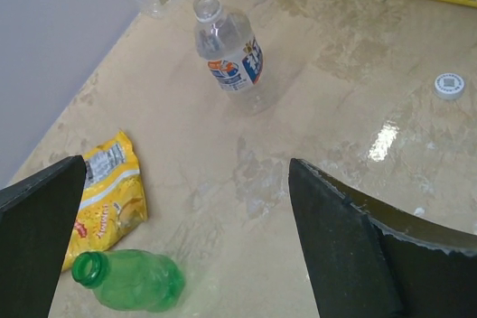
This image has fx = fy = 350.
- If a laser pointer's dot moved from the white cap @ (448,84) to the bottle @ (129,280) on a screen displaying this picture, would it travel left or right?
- Left.
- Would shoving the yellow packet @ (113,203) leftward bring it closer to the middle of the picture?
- No.
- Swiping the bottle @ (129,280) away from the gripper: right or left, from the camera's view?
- Left.
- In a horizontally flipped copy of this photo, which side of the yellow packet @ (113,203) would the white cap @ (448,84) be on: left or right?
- Left.
